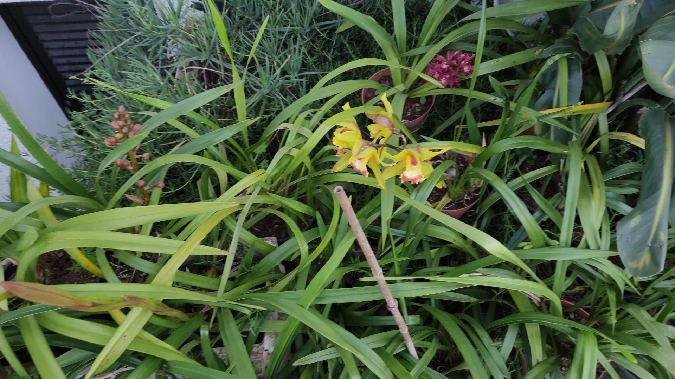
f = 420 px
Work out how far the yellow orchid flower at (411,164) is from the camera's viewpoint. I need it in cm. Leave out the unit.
51.7

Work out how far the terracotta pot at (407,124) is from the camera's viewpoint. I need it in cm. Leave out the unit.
82.1

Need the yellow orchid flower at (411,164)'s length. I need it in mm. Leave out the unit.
88

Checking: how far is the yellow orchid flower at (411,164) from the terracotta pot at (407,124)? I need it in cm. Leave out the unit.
32.2

